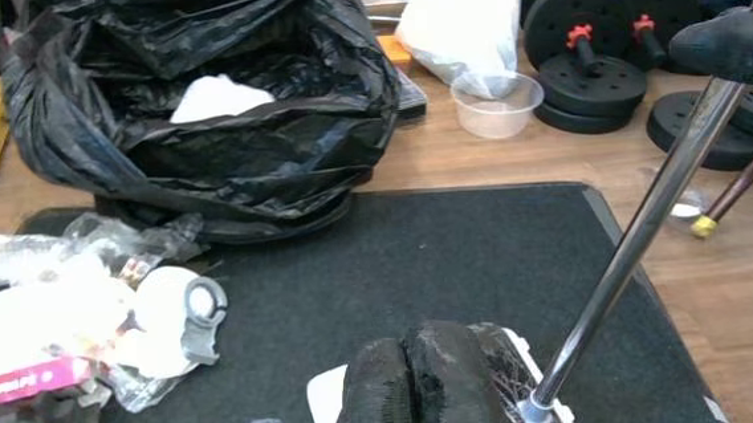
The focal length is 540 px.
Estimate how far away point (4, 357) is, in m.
0.60
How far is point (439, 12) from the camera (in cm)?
111.5
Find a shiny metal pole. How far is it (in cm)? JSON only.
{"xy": [715, 105], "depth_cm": 29.5}
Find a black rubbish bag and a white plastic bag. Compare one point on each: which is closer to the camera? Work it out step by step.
Black rubbish bag: at (102, 65), depth: about 79.6 cm
White plastic bag: at (456, 28), depth: about 110.2 cm
Depths: 79.6 < 110.2
Closer: black rubbish bag
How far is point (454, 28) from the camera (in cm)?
110.5
